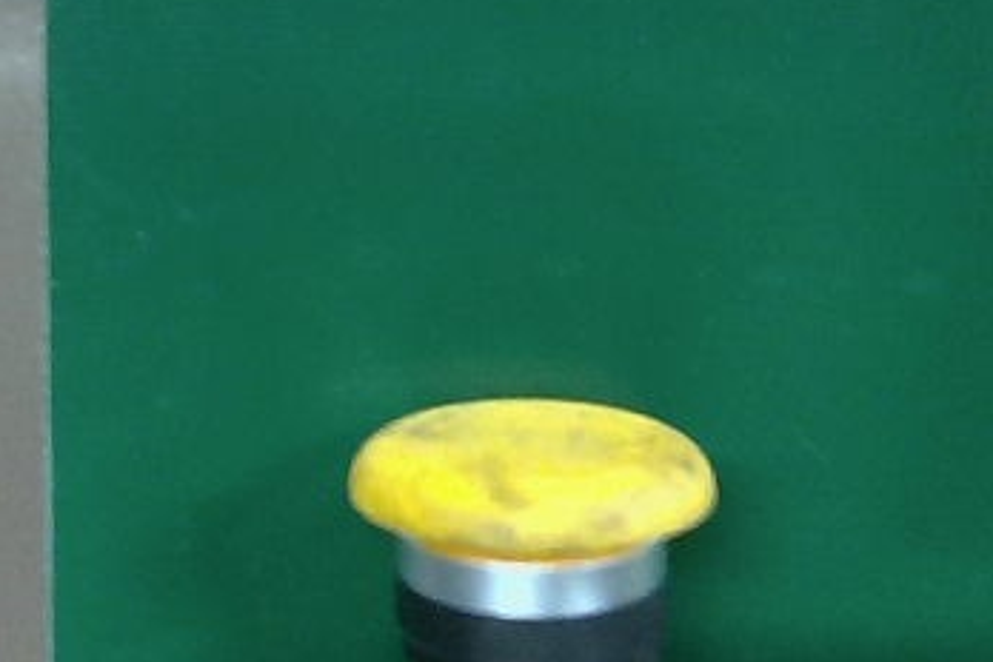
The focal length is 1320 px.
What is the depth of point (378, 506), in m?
0.147
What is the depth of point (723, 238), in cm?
15.6
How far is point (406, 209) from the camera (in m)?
0.154
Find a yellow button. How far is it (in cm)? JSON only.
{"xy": [520, 480], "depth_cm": 14.4}
